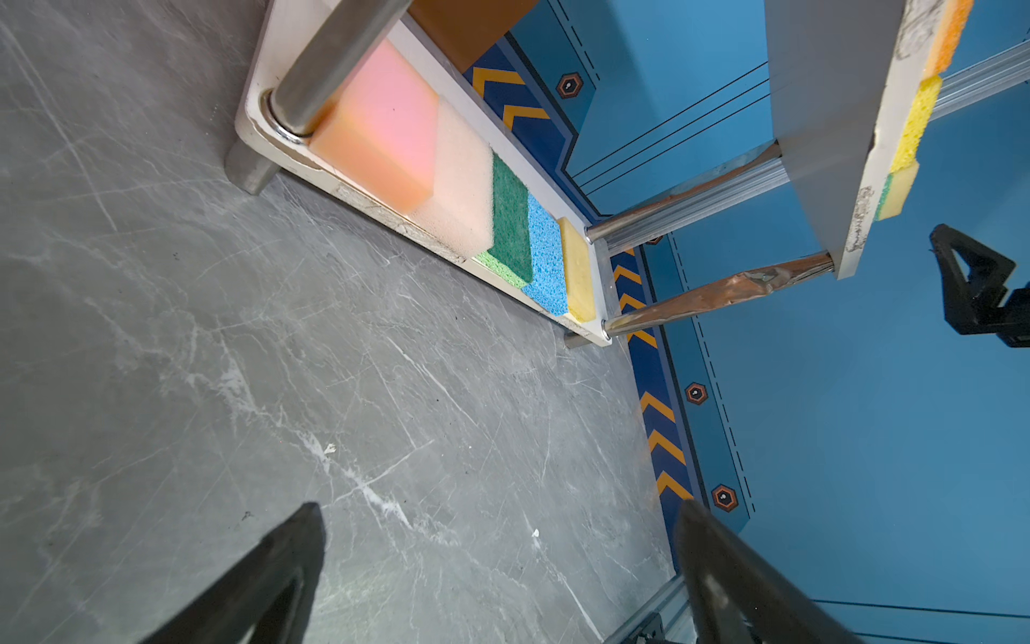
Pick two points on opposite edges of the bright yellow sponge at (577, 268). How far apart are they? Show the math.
True size ~ 12.6 cm
Opposite edges: (572, 223), (584, 322)
Size in the image = sqrt((584 - 572)**2 + (322 - 223)**2) = 100 px
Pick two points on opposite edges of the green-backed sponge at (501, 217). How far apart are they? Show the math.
True size ~ 12.1 cm
Opposite edges: (498, 156), (506, 281)
Size in the image = sqrt((506 - 498)**2 + (281 - 156)**2) = 125 px
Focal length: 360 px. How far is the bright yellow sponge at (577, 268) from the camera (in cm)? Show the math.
Distance = focal length * true size / size in the image = 360 * 12.6 / 100 = 45.4 cm
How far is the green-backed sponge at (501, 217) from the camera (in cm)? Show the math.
Distance = focal length * true size / size in the image = 360 * 12.1 / 125 = 34.8 cm
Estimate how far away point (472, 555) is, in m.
0.307
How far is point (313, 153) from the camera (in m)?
0.210
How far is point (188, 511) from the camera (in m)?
0.175
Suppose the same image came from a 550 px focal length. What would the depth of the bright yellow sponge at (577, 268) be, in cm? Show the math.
Distance = focal length * true size / size in the image = 550 * 12.6 / 100 = 69.3 cm
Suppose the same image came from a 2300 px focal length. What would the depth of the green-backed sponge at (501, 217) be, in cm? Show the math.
Distance = focal length * true size / size in the image = 2300 * 12.1 / 125 = 222.6 cm
